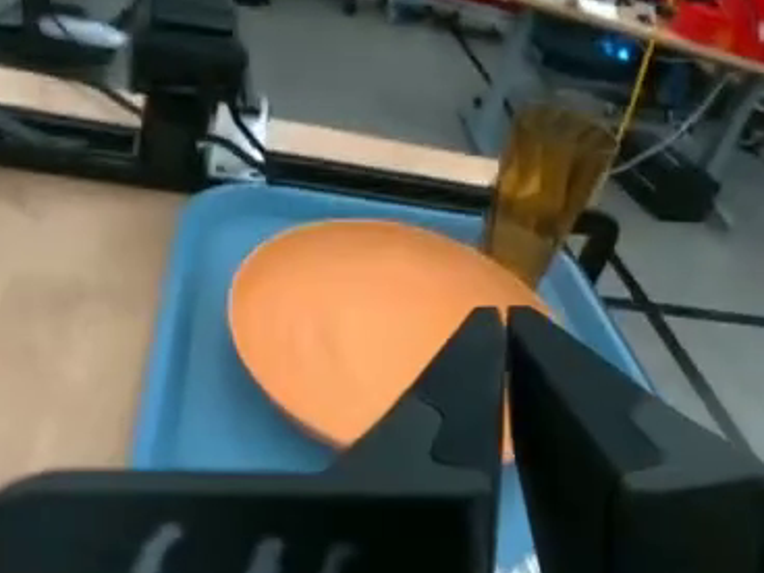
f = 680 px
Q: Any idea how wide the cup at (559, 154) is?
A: roughly 0.076m
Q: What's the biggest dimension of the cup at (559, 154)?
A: roughly 0.142m
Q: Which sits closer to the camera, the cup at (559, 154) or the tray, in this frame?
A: the tray
